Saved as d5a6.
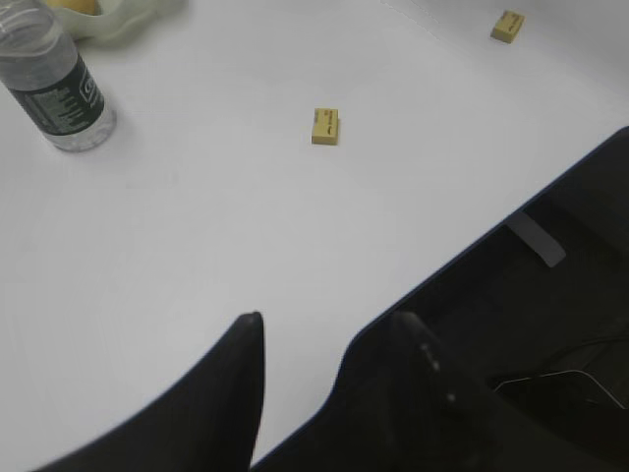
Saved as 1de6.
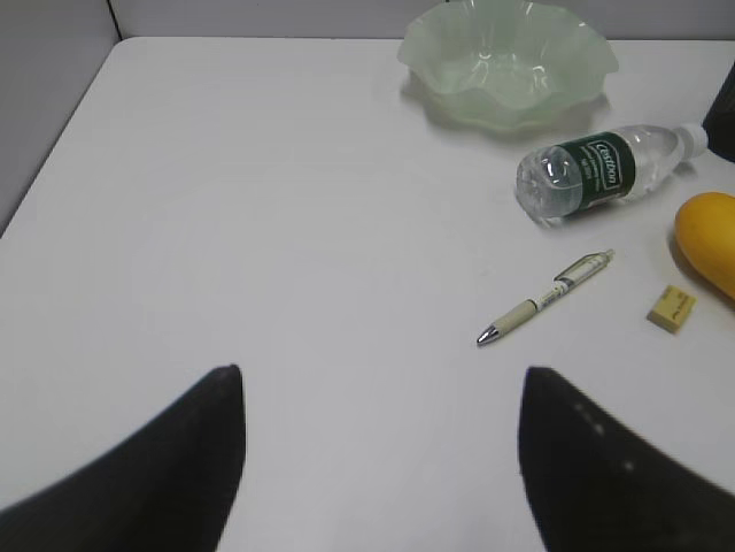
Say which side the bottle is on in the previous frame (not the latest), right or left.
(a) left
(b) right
a
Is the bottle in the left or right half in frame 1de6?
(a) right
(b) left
a
